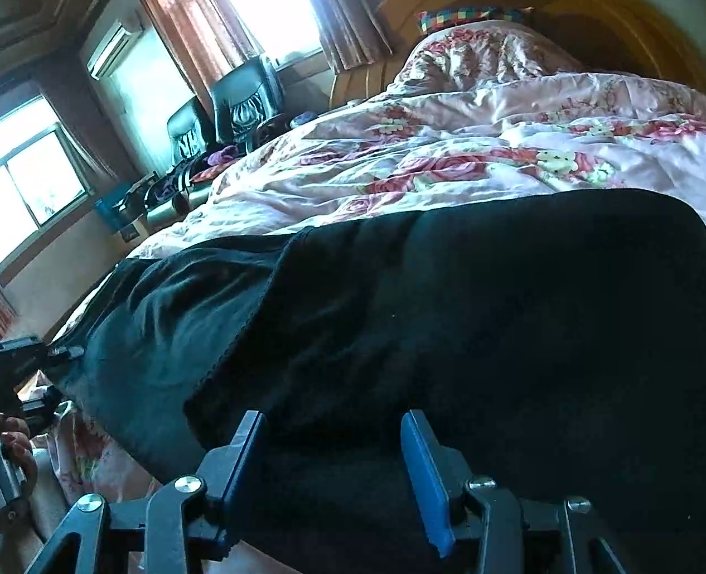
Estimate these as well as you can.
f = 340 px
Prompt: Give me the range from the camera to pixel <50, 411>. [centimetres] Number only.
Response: 25.3

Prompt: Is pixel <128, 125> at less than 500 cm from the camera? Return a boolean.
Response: true

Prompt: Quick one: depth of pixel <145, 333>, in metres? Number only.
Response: 0.288

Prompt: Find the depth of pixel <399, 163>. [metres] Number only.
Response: 0.454

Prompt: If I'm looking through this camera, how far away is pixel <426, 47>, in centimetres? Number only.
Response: 116.0

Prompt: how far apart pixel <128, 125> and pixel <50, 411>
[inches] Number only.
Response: 138.1

